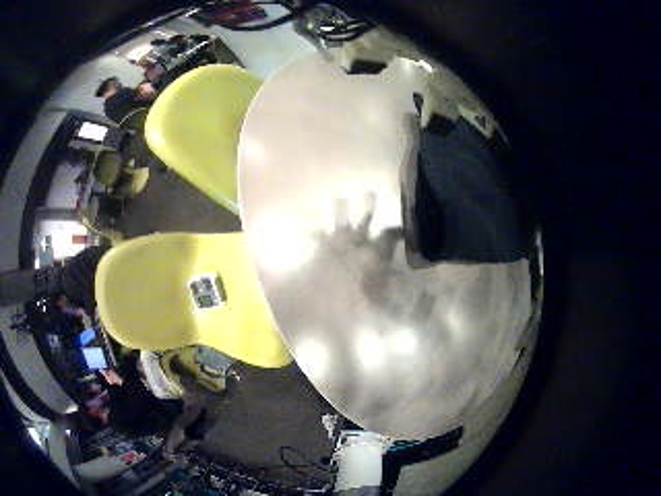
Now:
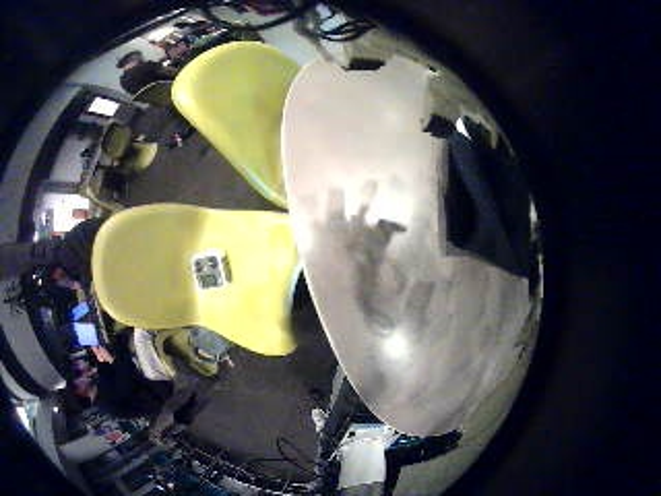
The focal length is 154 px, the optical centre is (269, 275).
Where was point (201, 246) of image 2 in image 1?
[196, 270]
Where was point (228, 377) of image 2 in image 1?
[236, 391]
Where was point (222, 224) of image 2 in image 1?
[212, 247]
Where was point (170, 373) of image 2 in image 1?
[178, 391]
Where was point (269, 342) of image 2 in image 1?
[267, 355]
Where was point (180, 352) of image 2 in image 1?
[187, 370]
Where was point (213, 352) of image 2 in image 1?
[219, 368]
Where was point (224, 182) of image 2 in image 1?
[215, 203]
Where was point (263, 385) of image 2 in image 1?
[271, 397]
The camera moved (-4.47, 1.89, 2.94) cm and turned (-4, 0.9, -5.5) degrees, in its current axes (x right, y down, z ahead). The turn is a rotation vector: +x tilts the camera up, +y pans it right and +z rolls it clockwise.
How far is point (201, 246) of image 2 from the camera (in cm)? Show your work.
In image 1: (196, 270)
Lens distortion: small
Without the rotation = (196, 270) rotated by (4, -0.9, 5.5) degrees = (194, 252)
Disparity in x = 194 - 201 = -7 px, too small to triangulate
Depth by eye ≈ 60.0 cm
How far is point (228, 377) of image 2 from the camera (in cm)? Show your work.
In image 1: (236, 391)
Lens distortion: too large to triangulate
Depth by eye ≈ 126.3 cm
